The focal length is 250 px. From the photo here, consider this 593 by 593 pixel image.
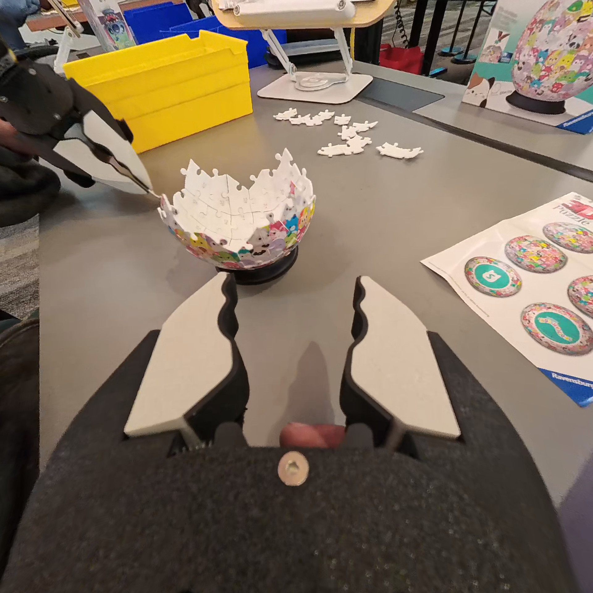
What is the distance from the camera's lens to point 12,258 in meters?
1.39

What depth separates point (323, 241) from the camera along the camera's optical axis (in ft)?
0.89

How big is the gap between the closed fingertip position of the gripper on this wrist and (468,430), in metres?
0.10

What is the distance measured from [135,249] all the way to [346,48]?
54.4cm

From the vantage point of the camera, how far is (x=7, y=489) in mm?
161

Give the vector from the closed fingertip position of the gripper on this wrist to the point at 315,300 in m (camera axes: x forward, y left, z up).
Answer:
(0.085, -0.018, -0.014)

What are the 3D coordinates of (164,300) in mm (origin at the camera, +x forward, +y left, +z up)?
(245, 130, -4)

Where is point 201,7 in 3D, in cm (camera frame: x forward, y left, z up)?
(90.4, 34.6, 105.1)

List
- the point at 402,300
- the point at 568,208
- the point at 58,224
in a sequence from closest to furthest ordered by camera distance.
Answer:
the point at 402,300 → the point at 568,208 → the point at 58,224

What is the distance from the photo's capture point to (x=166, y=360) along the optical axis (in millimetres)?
76

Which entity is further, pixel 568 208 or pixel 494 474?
pixel 568 208

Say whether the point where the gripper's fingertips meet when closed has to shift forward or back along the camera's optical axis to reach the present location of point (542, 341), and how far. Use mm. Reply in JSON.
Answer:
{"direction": "forward", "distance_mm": 43}

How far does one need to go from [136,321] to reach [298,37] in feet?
3.23

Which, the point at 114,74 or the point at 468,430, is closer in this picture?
the point at 468,430

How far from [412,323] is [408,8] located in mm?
5448

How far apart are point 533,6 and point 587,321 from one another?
428mm

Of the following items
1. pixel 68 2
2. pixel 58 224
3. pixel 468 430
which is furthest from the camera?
pixel 68 2

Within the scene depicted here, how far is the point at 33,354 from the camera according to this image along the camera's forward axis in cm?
25.1

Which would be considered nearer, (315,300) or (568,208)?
(315,300)

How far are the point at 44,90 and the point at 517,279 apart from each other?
0.50 metres

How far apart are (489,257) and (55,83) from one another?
479 mm

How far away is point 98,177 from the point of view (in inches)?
11.45

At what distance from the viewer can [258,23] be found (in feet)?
1.43

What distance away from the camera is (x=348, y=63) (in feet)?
1.66

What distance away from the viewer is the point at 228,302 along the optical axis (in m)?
0.10

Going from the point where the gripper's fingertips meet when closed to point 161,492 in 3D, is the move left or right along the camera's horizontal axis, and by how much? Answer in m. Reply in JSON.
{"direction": "left", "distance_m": 0.024}

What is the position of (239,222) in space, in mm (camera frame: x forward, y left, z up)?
(274, 63, 82)
